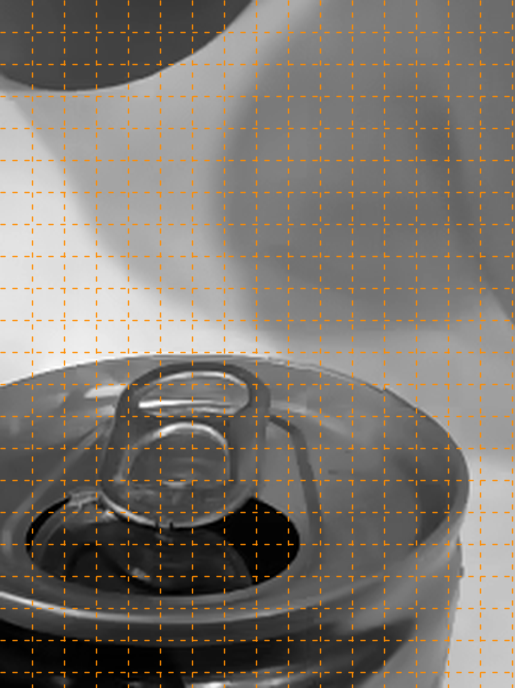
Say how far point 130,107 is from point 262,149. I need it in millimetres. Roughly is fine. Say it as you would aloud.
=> sixty-three millimetres
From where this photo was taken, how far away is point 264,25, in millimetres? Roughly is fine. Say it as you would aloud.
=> three hundred ninety-nine millimetres
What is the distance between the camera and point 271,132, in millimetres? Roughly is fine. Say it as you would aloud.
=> three hundred seventy-four millimetres
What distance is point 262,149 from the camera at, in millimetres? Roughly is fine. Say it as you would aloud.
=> three hundred seventy-two millimetres
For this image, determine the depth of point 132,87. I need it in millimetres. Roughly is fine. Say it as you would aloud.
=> three hundred ninety-nine millimetres
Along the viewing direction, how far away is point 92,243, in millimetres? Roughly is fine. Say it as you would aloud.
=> three hundred sixty-eight millimetres
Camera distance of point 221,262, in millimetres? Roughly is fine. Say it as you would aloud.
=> three hundred fifty-three millimetres
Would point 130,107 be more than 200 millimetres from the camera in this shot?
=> yes
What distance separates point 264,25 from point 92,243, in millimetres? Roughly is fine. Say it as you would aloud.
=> one hundred seventeen millimetres
